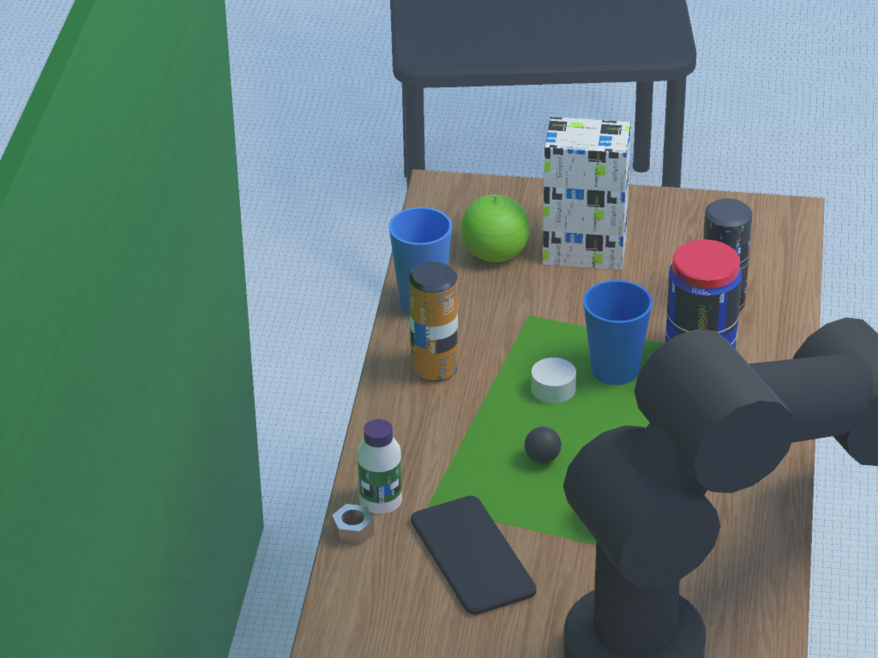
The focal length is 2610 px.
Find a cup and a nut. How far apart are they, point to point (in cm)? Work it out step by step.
Cup: at (417, 244), depth: about 291.5 cm
Nut: at (353, 517), depth: about 272.1 cm
Gap across the image: about 29.9 cm
Depth gap = 291.5 - 272.1 = 19.4 cm
Straight-line distance = sqrt(gap across the image^2 + depth gap^2) = sqrt(29.9^2 + 19.4^2) = 35.6 cm
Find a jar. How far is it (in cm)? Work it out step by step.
Pixel: (704, 290)
Opposite edges: (668, 290), (739, 295)
Span in pixels = sqrt((739 - 668)^2 + (295 - 290)^2) = 71 px
Actual span: about 7.7 cm
Distance = focal length * actual span / span in pixels = 2610 * 7.7 / 71 = 283.1 cm
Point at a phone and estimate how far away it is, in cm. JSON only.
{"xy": [473, 554], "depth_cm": 267.6}
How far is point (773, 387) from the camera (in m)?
2.437
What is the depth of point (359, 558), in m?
2.686
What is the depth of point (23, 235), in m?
2.331
